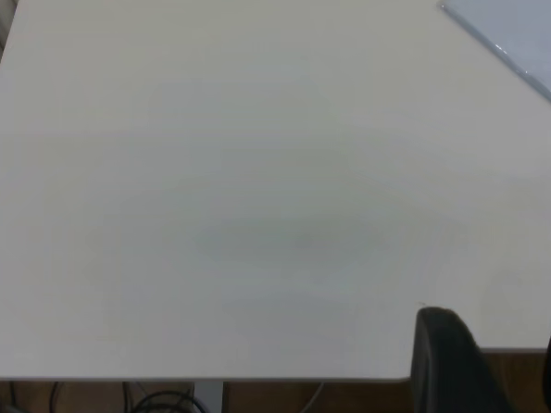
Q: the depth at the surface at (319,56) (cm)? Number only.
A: 60.6
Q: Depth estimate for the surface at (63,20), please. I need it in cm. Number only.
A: 65.3
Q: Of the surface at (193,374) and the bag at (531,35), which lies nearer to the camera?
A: surface at (193,374)
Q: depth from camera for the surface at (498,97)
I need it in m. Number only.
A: 0.566
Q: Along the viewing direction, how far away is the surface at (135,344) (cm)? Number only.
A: 48.3
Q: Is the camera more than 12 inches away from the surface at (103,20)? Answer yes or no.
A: yes
